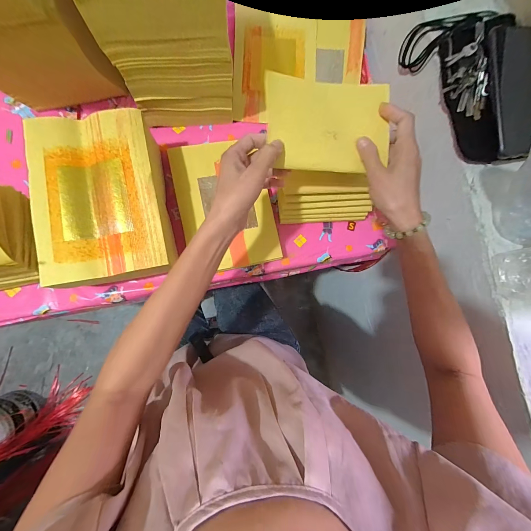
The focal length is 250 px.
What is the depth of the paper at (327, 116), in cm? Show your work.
Edge pixels: (267, 126), (389, 126)
Real size: about 15.4 cm
Apparent size = 389 - 267 = 122 px
Depth = focal length * real size / apparent size = 250 * 15.4 / 122 = 31.6 cm
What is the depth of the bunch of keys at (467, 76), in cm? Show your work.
Edge pixels: (473, 24), (476, 120)
Real size: about 13.9 cm
Apparent size = sqrt((476 - 473)^2 + (120 - 24)^2) = 96 px
Depth = focal length * real size / apparent size = 250 * 13.9 / 96 = 36.2 cm
